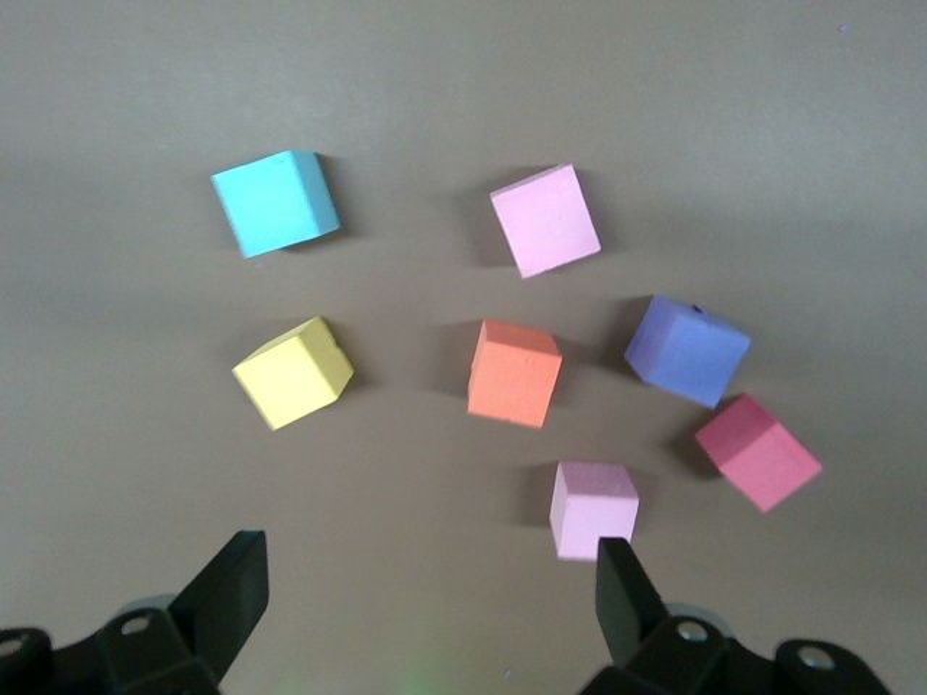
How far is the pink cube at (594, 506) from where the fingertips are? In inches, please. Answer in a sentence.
Distance from the claw tips to the pink cube at (594, 506) is estimated at 13.0 inches.
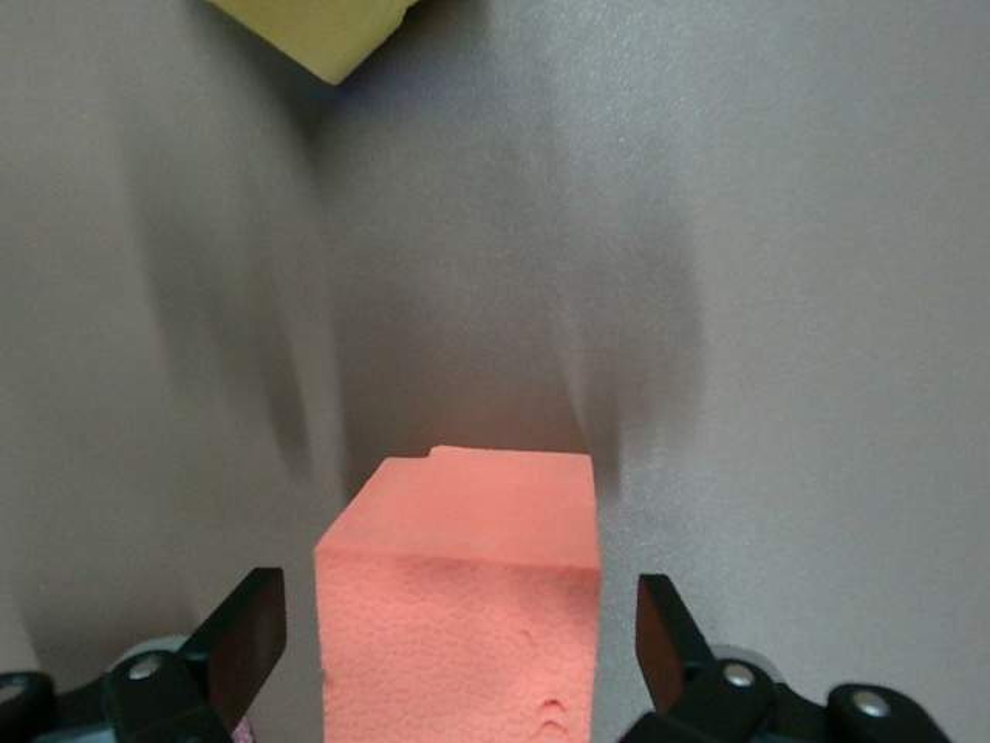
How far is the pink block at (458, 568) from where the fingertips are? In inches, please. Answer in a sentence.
Distance from the claw tips to the pink block at (458, 568) is estimated at 1.9 inches.
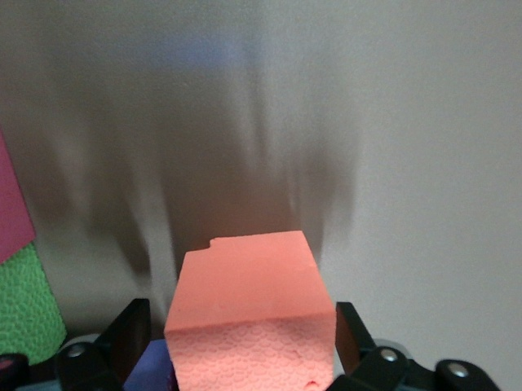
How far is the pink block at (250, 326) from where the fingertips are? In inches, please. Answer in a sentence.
Distance from the claw tips to the pink block at (250, 326) is estimated at 2.3 inches.
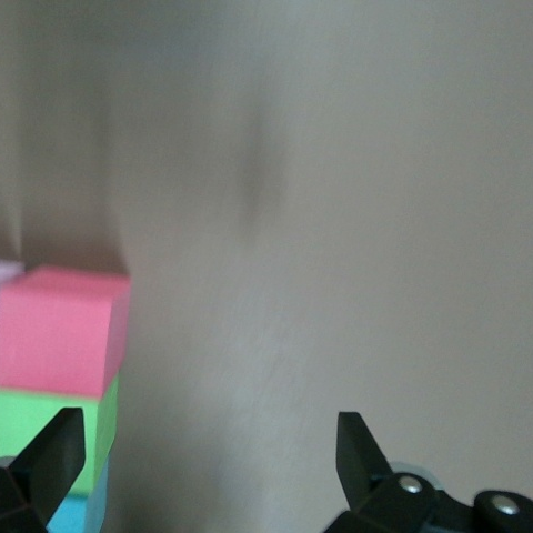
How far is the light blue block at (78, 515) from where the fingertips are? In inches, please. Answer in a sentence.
Distance from the claw tips to the light blue block at (78, 515) is estimated at 6.0 inches.
